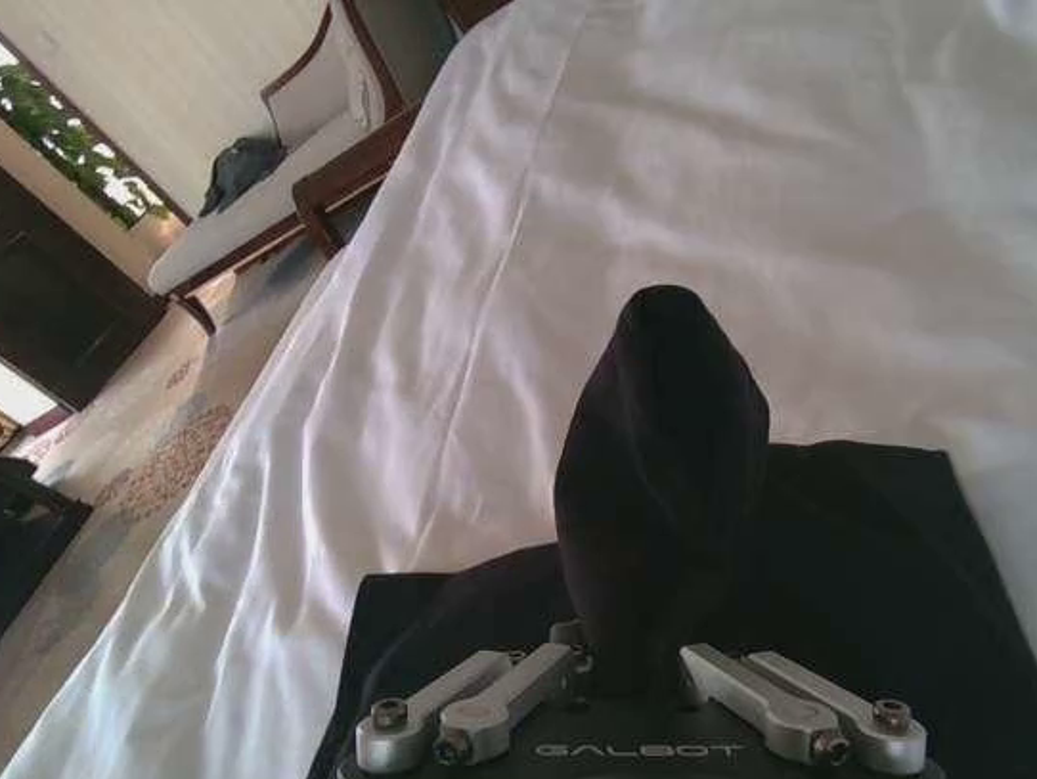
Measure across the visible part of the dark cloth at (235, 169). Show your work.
Physical size ≈ 43.5 cm
Opposite edges: (205, 194), (274, 139)
Size in the image = √((274 - 205)² + (194 - 139)²) = 88 px
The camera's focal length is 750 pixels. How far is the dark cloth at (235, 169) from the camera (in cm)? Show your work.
Depth = focal length × physical size / size in the image = 750 × 43.5 / 88 = 370.7 cm
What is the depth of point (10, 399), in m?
4.157
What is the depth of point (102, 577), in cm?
249.7
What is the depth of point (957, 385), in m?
0.325
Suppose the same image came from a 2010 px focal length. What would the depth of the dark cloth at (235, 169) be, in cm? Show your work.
Depth = focal length × physical size / size in the image = 2010 × 43.5 / 88 = 993.6 cm
